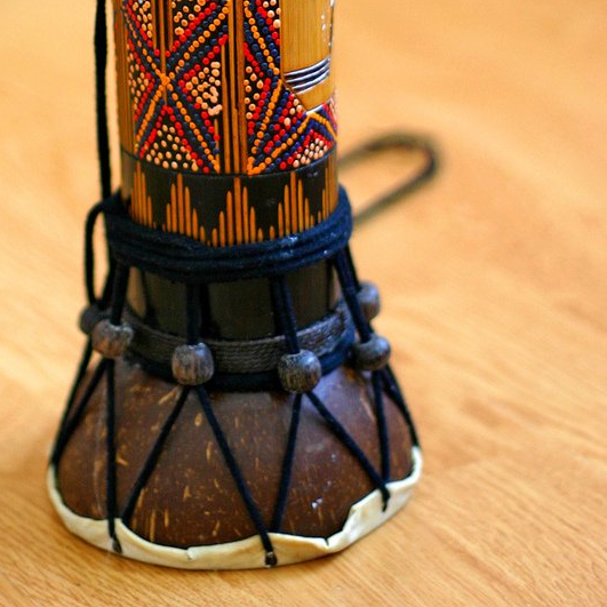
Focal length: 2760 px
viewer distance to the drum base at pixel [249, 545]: 76.6 cm.
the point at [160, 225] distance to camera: 77.5 cm.
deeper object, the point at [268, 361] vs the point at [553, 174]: The point at [553, 174].
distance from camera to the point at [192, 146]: 76.3 cm.
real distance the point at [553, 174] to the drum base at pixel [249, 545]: 26.5 cm.
